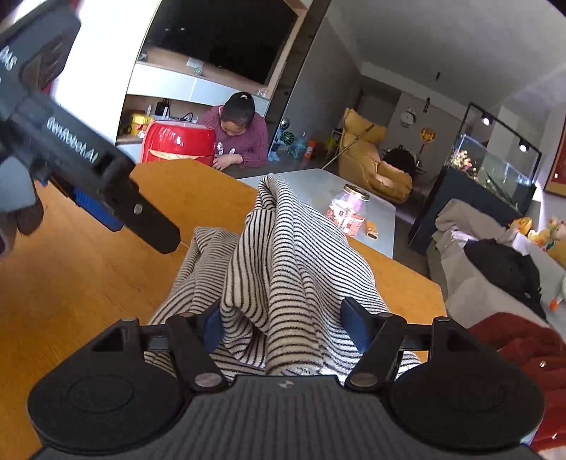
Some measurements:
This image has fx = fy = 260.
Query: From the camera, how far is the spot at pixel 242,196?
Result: roughly 47 centimetres
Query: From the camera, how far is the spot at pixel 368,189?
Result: roughly 224 centimetres
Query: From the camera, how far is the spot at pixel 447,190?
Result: roughly 207 centimetres
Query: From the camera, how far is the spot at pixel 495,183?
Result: roughly 196 centimetres
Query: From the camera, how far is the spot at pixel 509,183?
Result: roughly 190 centimetres
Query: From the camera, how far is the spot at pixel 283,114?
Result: roughly 306 centimetres
